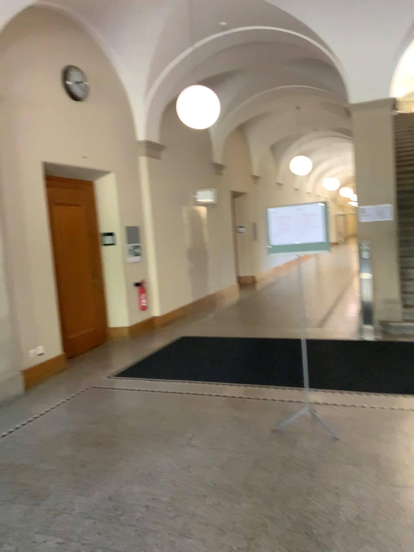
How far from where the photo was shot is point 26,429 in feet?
13.3

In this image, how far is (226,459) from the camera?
328 centimetres

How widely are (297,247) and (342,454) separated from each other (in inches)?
61.1

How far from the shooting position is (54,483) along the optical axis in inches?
123

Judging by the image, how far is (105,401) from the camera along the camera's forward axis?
4.57 metres

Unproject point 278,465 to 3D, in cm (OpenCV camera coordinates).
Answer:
(49, 133, 314)

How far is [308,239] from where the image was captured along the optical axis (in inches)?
142

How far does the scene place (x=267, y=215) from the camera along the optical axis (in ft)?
12.0

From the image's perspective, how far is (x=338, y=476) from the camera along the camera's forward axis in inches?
117

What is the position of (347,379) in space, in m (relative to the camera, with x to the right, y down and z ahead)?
(1.43, 1.11, 4.67)

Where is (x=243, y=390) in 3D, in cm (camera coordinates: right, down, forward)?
(38, 120, 462)

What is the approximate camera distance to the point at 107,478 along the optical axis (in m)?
3.13

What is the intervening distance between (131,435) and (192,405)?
2.44ft

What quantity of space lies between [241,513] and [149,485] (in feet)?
2.23

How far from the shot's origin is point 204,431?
3.76m
